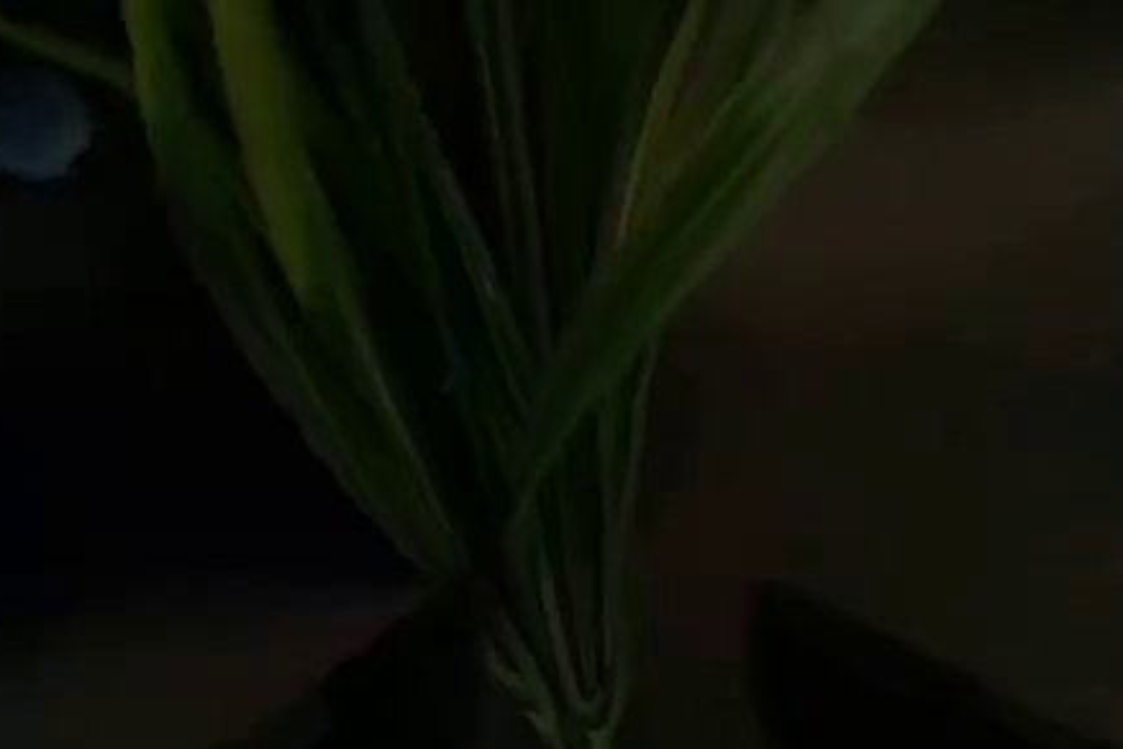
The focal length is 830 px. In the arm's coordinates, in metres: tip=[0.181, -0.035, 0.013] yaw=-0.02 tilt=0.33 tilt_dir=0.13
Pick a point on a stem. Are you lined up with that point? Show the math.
Stem: pixel (32, 39)
Going straight down, the gripper lands at: (575, 567)
Error right in the image ≈ -0.062 m
Error up in the image ≈ 0.071 m
Image right, in the arm's axes = (cos(yaw), sin(yaw)) = (cos(-0.02), sin(-0.02)) = (1.000, -0.020)
Image up, in the arm's axes = (-sin(yaw), cos(yaw)) = (0.020, 1.000)
Move = error right × image right + error up × image up = -0.062 × (1.000, -0.020) + 0.071 × (0.020, 1.000) = (-0.061, 0.072) m
Goal = tip + move = (0.181, -0.035) + (-0.061, 0.072) = (0.120, 0.037) m
Distance to move = √((-0.061)² + 0.072²) = 0.094 m
Lined up (within 0.02 m)? 0.094 ≥ 0.02, so no
